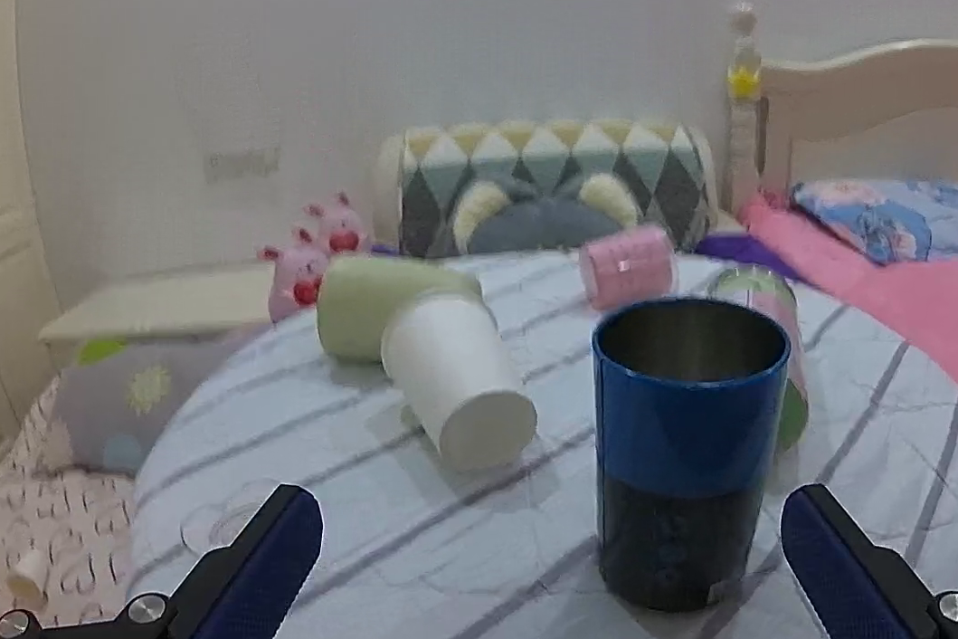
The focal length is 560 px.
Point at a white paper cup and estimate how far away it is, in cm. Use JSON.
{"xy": [441, 348], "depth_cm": 28.4}
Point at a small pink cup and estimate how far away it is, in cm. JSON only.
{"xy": [632, 266], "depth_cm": 43.9}
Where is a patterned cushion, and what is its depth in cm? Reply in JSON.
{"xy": [652, 156], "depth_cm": 114.7}
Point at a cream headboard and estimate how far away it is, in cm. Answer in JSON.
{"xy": [839, 119], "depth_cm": 121.9}
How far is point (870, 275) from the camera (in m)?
0.895
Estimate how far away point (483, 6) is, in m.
1.130
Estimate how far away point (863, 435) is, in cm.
27.8
